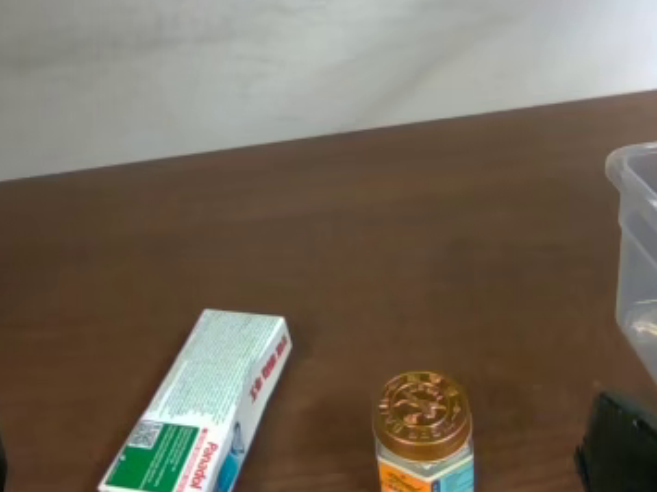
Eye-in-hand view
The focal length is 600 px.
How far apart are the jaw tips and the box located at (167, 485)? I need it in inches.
7.2 inches
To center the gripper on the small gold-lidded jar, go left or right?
right
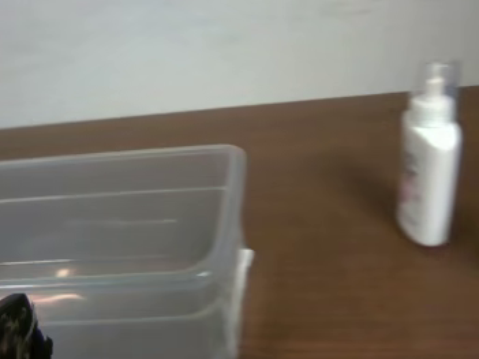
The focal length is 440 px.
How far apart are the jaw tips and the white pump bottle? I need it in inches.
9.7 inches
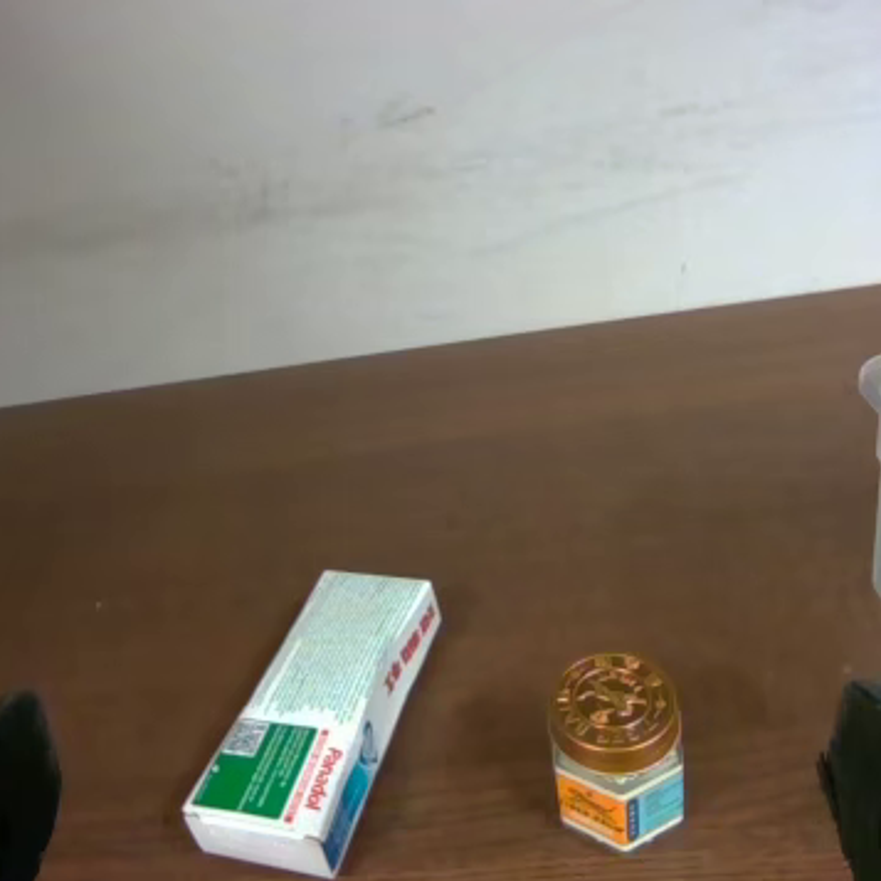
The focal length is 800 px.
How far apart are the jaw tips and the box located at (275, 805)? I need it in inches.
7.2 inches
